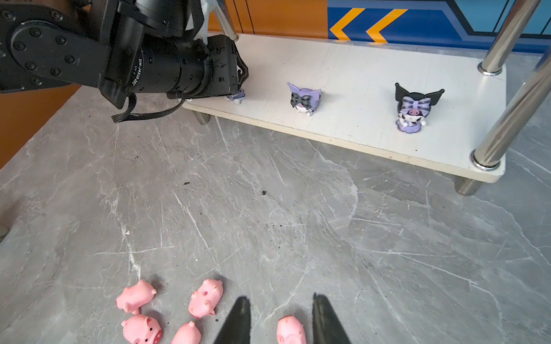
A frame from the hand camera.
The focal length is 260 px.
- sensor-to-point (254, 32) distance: 691 mm.
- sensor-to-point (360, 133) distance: 367 mm.
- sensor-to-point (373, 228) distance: 365 mm.
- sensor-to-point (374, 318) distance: 315 mm.
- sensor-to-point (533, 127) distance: 389 mm.
